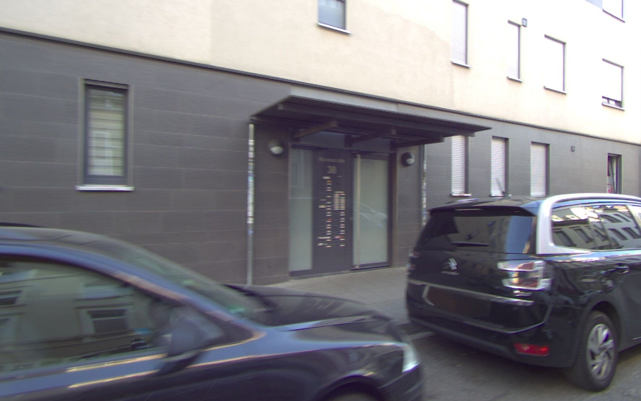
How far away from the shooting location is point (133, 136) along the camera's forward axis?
16.6ft

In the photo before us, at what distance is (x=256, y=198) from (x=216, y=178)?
2.36 ft

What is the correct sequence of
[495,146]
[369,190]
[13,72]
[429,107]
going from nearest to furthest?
[13,72], [369,190], [429,107], [495,146]

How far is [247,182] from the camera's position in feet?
19.2

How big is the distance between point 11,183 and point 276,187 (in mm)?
3408

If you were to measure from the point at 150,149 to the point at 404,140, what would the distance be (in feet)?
14.4

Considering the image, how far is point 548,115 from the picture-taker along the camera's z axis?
10329 mm

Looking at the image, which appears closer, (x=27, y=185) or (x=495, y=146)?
(x=27, y=185)

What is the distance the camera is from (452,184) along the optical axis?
8.44m

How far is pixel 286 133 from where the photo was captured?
620cm

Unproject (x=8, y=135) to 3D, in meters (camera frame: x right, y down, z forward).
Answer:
(-3.69, -0.74, 4.36)

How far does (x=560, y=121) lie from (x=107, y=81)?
11.4 m

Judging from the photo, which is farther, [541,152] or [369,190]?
[541,152]

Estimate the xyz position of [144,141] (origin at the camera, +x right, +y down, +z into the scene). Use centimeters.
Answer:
(-244, -78, 511)

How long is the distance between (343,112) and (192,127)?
2230mm

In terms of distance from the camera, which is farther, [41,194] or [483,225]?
[41,194]

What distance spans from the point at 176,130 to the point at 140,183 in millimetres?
873

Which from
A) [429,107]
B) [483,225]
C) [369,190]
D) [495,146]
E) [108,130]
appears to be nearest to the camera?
[483,225]

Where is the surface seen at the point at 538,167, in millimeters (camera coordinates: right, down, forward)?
(5976, -866, 10176)

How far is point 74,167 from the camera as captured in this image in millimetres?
4732

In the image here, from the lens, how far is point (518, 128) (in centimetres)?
955

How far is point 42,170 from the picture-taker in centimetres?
454

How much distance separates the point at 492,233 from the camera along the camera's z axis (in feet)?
10.7
